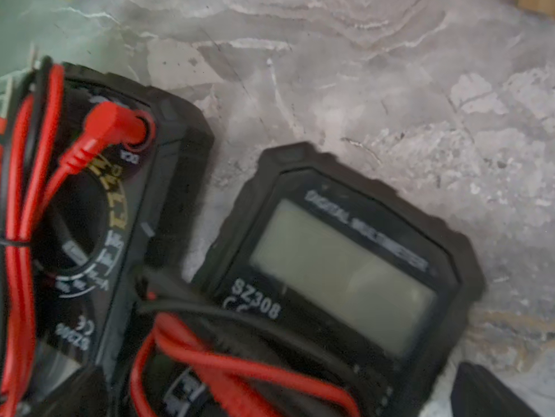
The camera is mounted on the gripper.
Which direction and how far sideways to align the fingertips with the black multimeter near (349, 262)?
right: 1.6 centimetres
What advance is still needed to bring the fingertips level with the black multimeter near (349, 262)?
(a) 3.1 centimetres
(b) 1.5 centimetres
b
